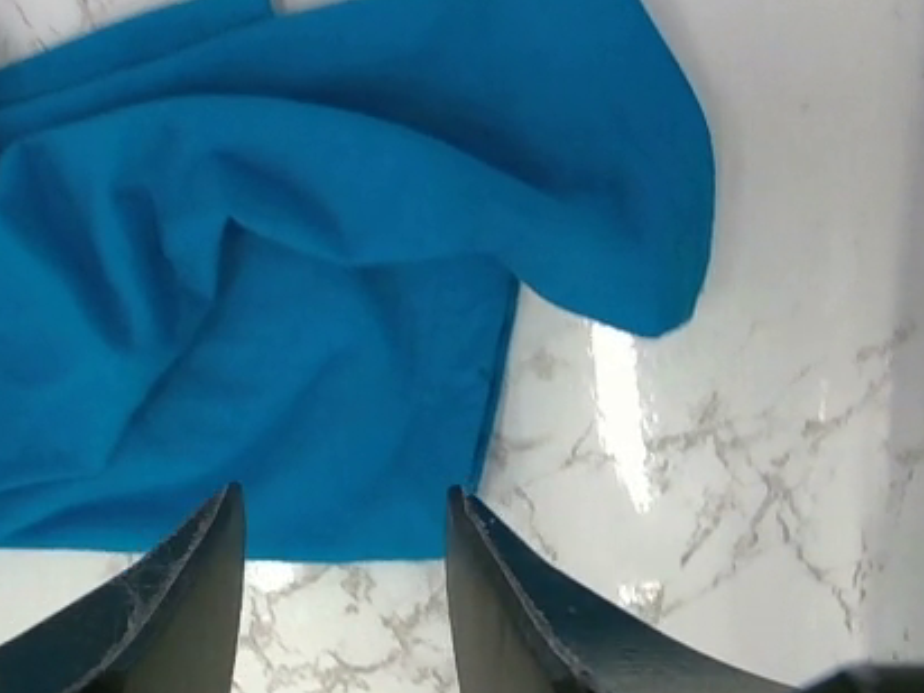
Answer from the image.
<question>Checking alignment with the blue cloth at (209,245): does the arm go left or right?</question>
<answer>left</answer>
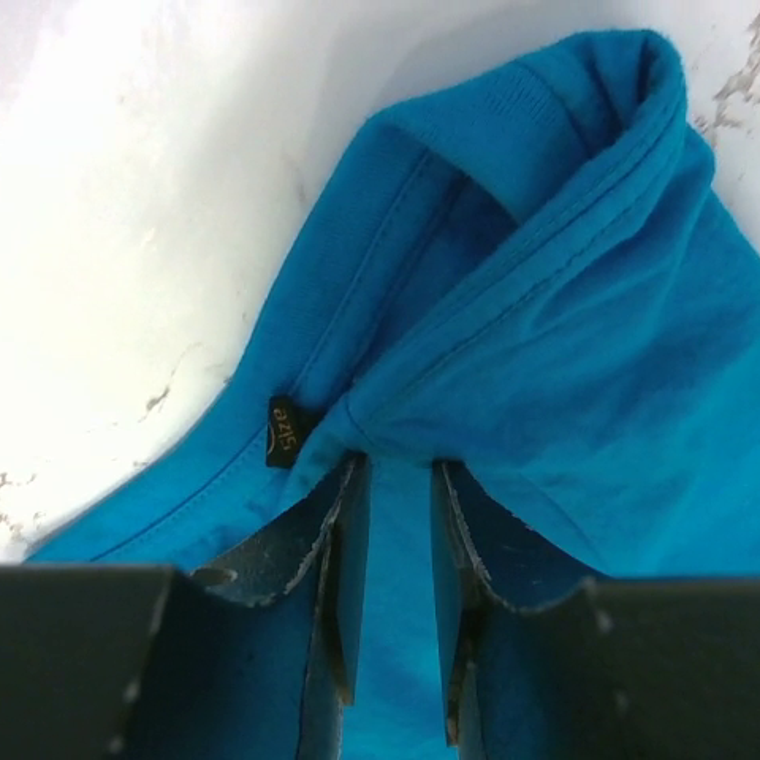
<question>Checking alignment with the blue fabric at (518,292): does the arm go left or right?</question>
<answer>right</answer>
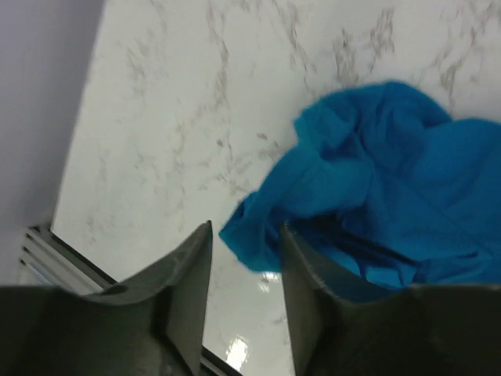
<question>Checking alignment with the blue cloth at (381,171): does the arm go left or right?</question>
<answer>right</answer>
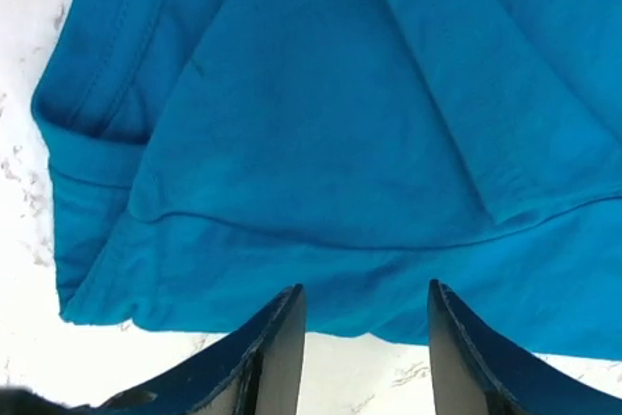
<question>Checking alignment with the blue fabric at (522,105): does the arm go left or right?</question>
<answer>right</answer>
